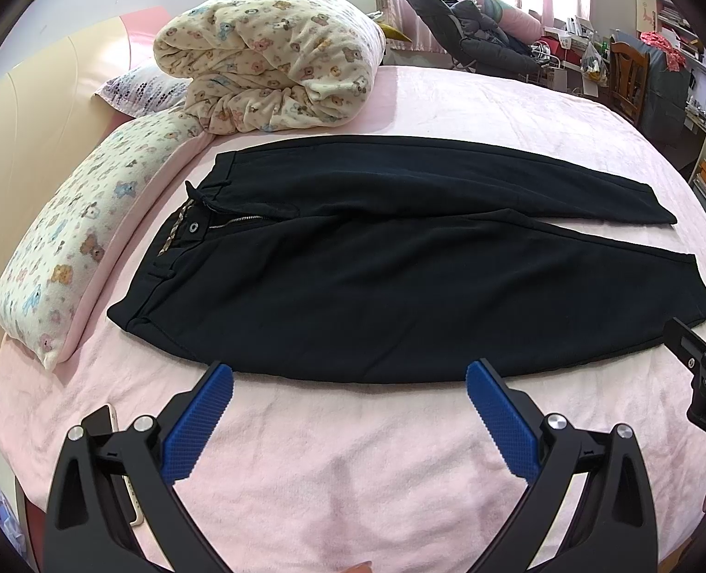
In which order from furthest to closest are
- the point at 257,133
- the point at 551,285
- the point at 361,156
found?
the point at 257,133 → the point at 361,156 → the point at 551,285

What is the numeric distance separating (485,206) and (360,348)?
0.211m

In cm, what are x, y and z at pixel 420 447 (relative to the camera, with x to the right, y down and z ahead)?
(5.0, 11.9, 18.2)

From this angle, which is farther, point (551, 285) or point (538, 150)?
point (538, 150)

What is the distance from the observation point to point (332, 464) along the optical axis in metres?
0.176

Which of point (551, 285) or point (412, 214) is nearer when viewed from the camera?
point (551, 285)

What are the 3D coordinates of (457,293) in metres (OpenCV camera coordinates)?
(0.092, 0.006, 0.238)

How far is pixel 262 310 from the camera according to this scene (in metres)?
0.242

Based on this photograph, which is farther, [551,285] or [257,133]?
[257,133]

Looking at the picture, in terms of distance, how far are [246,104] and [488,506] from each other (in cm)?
66.9

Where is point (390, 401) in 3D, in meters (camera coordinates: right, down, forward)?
(0.029, 0.088, 0.205)

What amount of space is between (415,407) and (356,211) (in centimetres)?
20.3

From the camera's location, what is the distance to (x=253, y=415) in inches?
7.98

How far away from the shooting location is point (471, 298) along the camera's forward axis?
0.767 ft

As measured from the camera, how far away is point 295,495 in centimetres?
16.1

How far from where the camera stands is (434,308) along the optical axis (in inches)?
9.16

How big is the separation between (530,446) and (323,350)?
0.572ft

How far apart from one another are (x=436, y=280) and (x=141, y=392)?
12.11 inches

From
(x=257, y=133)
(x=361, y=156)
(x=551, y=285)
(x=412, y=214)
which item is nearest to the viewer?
(x=551, y=285)

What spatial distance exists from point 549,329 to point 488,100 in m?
0.671

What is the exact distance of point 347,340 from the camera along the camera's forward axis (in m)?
0.223

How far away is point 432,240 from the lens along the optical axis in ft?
0.886

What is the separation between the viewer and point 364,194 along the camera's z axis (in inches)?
11.83
